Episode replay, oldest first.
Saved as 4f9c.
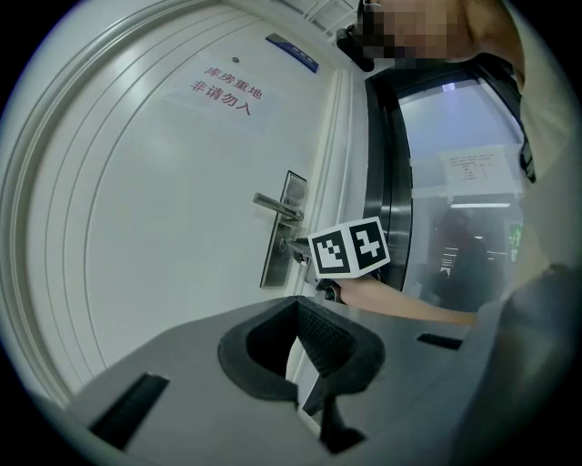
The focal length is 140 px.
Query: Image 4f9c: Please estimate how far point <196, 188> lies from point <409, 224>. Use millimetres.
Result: 770
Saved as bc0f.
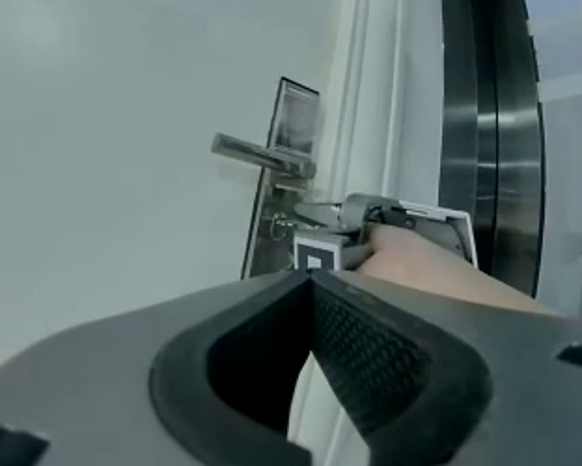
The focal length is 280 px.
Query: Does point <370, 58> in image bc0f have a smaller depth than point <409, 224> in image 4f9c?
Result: Yep
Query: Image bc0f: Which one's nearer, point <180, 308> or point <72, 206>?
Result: point <180, 308>
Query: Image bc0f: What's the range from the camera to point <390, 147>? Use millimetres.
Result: 420
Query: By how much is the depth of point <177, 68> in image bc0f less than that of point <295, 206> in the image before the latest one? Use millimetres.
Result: 100
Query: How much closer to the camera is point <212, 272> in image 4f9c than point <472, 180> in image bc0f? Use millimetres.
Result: 219
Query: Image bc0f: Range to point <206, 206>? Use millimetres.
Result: 340
